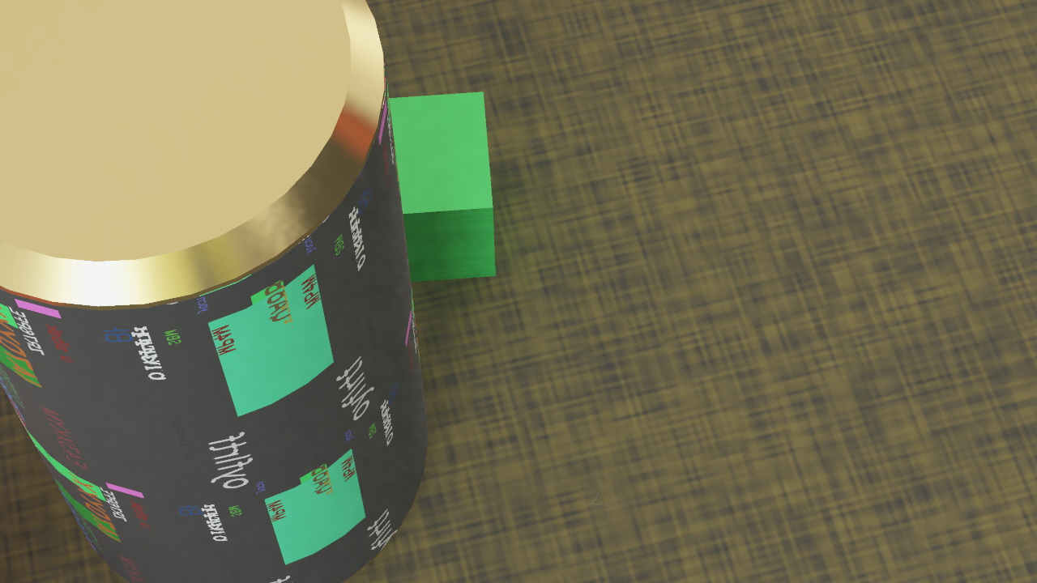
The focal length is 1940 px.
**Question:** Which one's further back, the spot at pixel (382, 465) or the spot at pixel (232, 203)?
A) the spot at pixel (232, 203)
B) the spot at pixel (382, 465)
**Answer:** B

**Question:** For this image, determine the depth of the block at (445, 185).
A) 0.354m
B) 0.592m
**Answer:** A

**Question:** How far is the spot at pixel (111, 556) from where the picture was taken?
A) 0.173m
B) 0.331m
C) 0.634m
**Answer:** B

